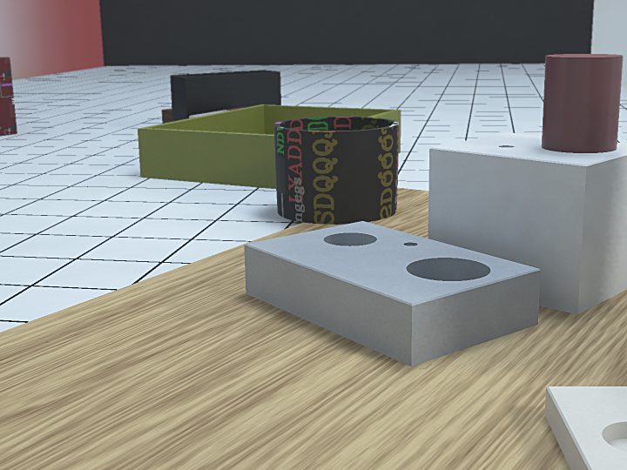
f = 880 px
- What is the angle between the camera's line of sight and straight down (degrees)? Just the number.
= 76
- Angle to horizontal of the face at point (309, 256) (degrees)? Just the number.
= 0
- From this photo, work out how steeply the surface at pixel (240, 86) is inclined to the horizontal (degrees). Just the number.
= 90
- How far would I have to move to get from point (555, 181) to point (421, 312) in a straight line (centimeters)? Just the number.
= 8
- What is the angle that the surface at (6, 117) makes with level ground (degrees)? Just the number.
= 90
